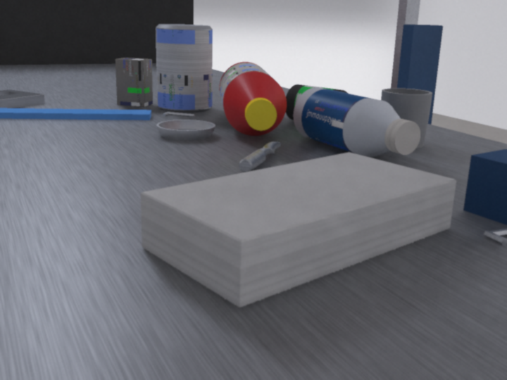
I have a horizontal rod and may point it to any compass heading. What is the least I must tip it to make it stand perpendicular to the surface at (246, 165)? ~1°
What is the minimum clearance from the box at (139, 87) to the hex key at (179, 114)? ~6.5 centimetres
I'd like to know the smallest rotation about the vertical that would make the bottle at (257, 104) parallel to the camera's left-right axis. ~85°
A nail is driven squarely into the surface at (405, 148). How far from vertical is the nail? ~90°
